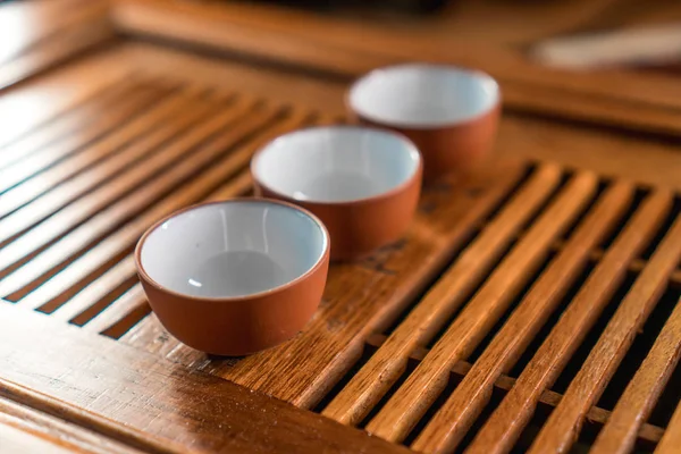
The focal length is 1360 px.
Prompt: Tell me if the brown clay teacup located at (235, 274) is beyond 790 mm from the camera. Write 1 for yes and 0 for no.
Response: 0

Prompt: How far off is the cup rim located at (242, 296) from whoever took this picture? Give it in millimeters.
Response: 425

Prompt: What's the spatial distance between the brown clay teacup located at (235, 274) and the cup rim located at (242, 296)? Give it in millimeters.
Response: 61

Prompt: From this vantage point, how far off is the point at (439, 106)? Give it in millimeters.
Response: 599

Prompt: From this vantage point, how far off is the point at (460, 388)? Give it in millimeters.
Response: 438

Prompt: From the camera's point of view, which is nearer: the point at (252, 243) or the point at (72, 162)?
Response: point at (252, 243)

Prompt: Based on this photo, what's the distance between the point at (72, 162) and the point at (252, 243)? Give it in millimeters.
Response: 125

